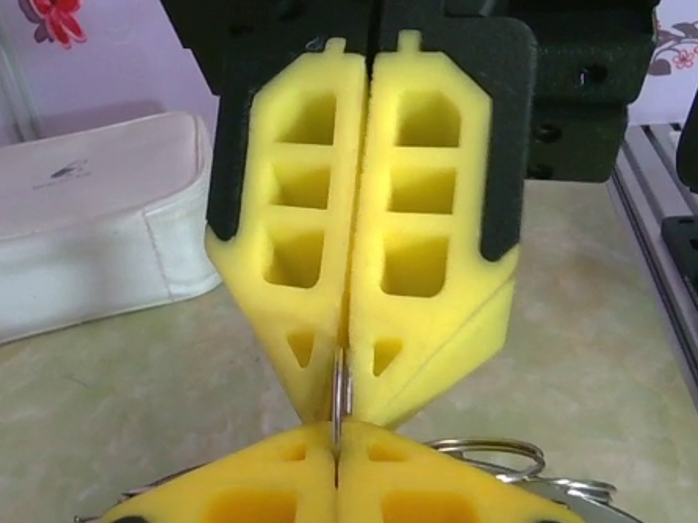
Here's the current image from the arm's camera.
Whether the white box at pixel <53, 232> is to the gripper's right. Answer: no
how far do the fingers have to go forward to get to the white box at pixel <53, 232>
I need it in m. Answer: 0.327
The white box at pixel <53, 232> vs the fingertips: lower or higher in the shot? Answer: higher
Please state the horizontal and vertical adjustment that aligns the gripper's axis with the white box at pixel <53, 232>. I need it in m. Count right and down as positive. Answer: -0.216, 0.159
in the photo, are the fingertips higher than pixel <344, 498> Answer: yes
